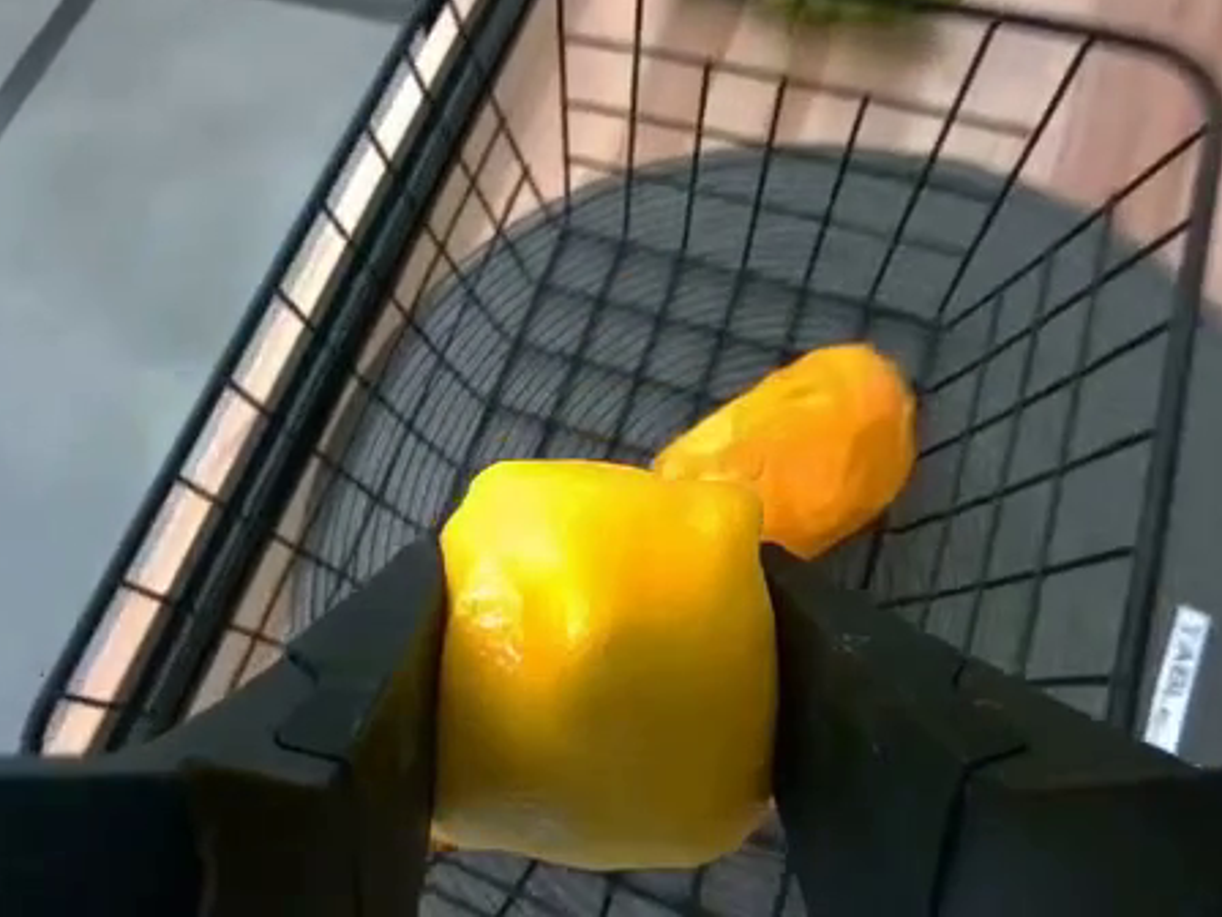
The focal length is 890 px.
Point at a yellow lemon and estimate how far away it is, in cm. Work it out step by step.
Position in the image: (612, 659)
Opposite edges: (443, 662), (776, 669)
Apparent size = sqrt((776 - 443)^2 + (669 - 662)^2) = 333 px
Real size: about 3.4 cm
Depth = focal length * real size / apparent size = 890 * 3.4 / 333 = 9.1 cm
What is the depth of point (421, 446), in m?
0.350
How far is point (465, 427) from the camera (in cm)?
35.0
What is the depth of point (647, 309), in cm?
35.6
